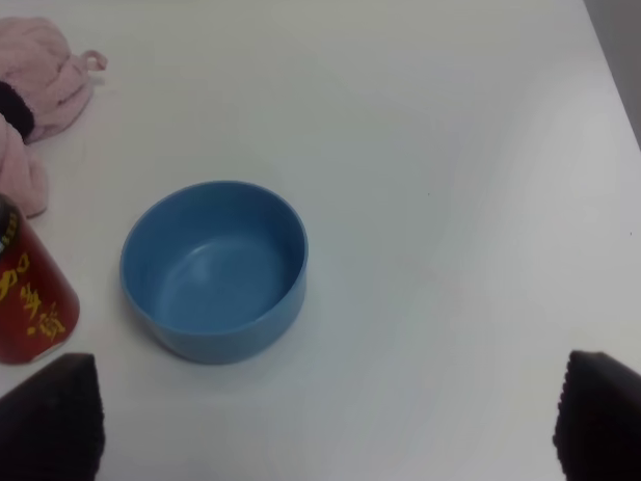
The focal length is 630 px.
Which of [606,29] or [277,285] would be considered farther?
[606,29]

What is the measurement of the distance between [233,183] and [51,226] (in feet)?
0.477

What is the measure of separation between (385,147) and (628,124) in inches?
7.91

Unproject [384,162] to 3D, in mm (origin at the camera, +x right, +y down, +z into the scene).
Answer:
(51, -62, 502)

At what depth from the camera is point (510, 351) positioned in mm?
397

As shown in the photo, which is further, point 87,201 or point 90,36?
point 90,36

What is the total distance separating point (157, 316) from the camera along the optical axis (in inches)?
16.33

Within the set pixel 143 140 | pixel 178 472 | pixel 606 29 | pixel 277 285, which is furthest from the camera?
pixel 606 29

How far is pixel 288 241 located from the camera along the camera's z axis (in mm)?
430

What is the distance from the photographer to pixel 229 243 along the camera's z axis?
449 mm

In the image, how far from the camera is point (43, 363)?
398 mm

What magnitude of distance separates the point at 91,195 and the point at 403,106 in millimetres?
264

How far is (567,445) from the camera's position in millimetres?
119

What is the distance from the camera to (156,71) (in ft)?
1.890

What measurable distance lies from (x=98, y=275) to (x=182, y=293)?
0.062 metres

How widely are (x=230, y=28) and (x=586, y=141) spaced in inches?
13.44

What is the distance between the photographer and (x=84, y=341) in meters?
0.407

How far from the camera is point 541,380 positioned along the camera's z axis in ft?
1.265

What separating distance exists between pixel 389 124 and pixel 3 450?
47.2 centimetres

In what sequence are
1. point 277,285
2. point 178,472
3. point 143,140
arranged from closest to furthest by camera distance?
point 178,472 → point 277,285 → point 143,140

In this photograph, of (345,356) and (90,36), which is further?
(90,36)

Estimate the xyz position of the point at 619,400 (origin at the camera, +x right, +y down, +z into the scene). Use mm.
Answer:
(47, 25, 101)

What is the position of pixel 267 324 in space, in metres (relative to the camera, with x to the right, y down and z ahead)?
(-0.032, 0.051, 0.380)
